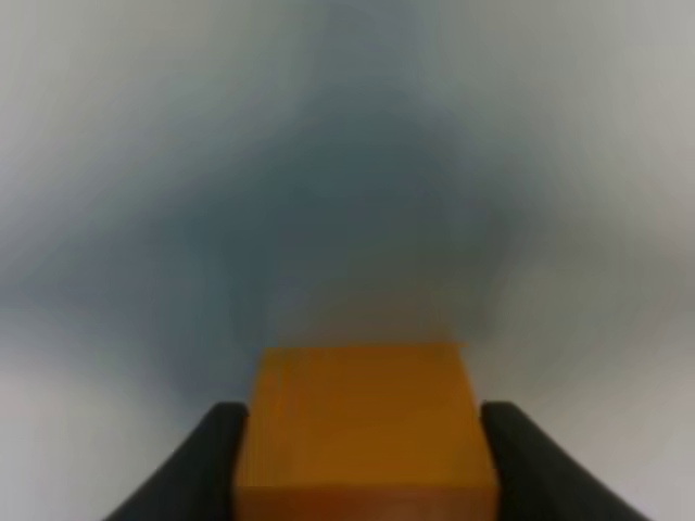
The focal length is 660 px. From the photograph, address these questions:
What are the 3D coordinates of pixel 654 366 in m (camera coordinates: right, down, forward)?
(0.065, 0.022, 0.143)

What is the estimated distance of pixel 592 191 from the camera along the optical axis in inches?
4.91

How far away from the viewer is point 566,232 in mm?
128

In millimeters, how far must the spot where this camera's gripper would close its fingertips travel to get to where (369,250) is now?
33

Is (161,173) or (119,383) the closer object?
(161,173)

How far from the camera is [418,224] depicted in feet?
0.417

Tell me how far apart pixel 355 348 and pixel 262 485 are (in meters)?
0.047

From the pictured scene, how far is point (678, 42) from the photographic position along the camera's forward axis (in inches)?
4.44

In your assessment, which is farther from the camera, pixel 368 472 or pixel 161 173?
pixel 161 173

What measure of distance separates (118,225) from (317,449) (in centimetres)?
5.9

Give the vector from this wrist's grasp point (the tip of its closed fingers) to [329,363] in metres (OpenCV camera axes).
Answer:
(-0.008, -0.011, 0.007)

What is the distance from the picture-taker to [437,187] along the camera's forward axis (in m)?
0.124

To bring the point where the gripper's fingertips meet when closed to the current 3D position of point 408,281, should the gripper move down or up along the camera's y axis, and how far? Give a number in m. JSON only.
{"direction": "up", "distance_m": 0.027}

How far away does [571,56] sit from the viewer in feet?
0.372

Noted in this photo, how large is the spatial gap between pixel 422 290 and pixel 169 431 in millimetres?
66

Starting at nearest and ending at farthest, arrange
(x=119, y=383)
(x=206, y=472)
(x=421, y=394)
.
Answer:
(x=206, y=472) < (x=421, y=394) < (x=119, y=383)

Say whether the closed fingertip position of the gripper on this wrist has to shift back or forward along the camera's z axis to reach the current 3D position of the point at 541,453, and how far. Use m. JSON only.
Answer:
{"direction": "back", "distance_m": 0.024}

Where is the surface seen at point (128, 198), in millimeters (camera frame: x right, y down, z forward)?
(-42, -12, 123)

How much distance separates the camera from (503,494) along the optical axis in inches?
4.18

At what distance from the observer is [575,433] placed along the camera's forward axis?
151 mm

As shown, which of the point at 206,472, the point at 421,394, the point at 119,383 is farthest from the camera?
the point at 119,383

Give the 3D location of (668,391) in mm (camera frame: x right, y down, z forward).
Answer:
(69, 28, 146)

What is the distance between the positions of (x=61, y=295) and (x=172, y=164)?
0.037m

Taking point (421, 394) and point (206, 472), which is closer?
point (206, 472)

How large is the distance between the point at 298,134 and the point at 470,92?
0.103 feet

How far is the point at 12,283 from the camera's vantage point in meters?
0.131
